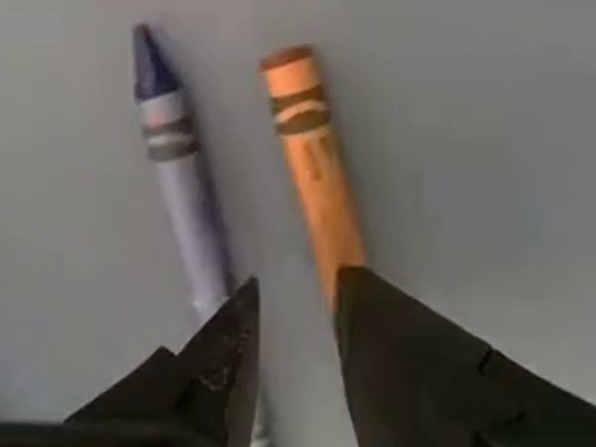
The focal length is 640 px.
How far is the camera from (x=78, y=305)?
0.132 meters

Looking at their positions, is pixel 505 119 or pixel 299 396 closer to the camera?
pixel 505 119

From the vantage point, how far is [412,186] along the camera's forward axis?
0.378 feet

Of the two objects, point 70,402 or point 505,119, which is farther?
point 70,402

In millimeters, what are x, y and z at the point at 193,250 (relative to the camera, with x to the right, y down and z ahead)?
(-20, 5, 123)

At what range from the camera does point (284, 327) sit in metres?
0.127

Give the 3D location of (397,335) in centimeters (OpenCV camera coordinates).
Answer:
(1.2, 1.3, 8.1)

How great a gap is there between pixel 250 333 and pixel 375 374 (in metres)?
0.017

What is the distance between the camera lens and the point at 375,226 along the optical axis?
0.118 meters

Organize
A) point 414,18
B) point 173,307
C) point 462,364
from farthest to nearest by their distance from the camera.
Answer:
point 173,307 > point 414,18 > point 462,364

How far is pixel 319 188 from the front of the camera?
11.1 centimetres

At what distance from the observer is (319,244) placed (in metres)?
0.116

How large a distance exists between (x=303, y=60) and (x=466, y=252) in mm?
44

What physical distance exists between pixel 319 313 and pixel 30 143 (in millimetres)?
66

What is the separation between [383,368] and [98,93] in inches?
2.86

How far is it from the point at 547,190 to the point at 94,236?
8.4 cm

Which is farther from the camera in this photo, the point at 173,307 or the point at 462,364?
the point at 173,307

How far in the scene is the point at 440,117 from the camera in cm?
11.1

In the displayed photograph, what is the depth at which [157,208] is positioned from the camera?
12.3cm

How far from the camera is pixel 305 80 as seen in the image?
10.6 centimetres

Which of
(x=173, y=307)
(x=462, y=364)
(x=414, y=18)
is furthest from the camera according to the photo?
(x=173, y=307)

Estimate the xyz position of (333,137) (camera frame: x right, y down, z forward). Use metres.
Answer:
(0.006, -0.015, 0.111)

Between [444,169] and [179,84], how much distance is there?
0.049m
